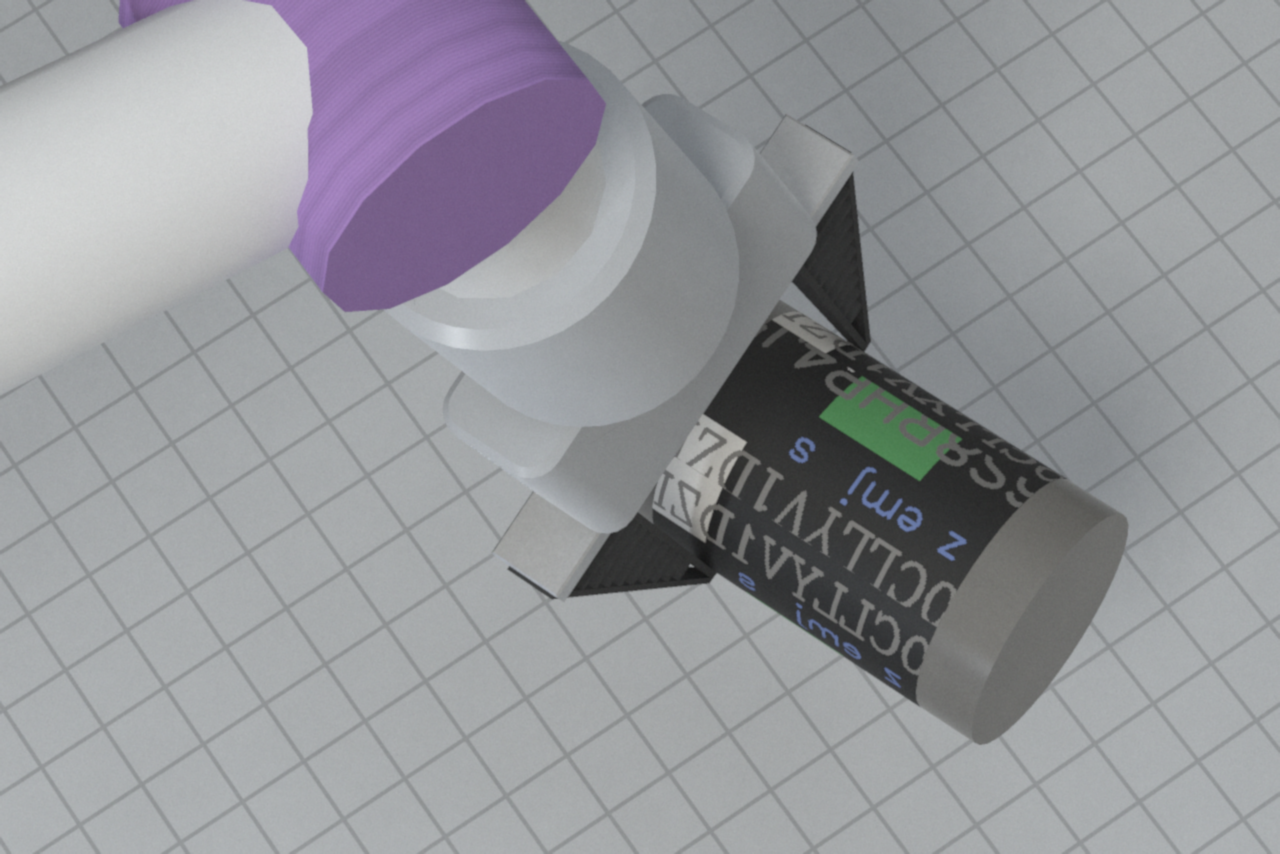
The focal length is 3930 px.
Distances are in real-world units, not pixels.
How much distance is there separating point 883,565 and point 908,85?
1.003 ft

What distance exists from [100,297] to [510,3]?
3.15 inches

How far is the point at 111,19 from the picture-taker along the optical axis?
1147 mm

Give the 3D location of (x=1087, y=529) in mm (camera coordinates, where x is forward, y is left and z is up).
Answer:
(854, -97, -22)

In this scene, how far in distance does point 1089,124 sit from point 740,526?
0.296 metres

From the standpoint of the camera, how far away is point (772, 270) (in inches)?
30.97

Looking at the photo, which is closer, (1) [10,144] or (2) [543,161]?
(1) [10,144]

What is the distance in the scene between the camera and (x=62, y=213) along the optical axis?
1.887 ft

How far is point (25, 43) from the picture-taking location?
1.145 m

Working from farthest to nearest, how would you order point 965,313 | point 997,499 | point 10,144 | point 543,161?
1. point 965,313
2. point 997,499
3. point 543,161
4. point 10,144

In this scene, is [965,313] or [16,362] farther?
[965,313]

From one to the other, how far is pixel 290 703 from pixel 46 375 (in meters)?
0.121

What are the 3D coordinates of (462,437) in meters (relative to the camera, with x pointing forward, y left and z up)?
(0.752, 0.034, -0.002)

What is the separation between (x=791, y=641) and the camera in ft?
3.520

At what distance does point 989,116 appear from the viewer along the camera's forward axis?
1.129 metres

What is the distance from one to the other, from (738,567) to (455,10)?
0.989 ft

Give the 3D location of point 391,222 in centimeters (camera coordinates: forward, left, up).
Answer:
(60.4, 3.8, 3.1)

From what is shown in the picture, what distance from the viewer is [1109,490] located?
1.086 m

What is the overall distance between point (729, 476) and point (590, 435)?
0.122m

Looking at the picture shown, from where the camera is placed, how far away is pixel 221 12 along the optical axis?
1.966 feet

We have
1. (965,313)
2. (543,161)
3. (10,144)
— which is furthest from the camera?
(965,313)

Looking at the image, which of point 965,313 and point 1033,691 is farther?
point 965,313

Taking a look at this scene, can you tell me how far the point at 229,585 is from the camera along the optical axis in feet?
3.553
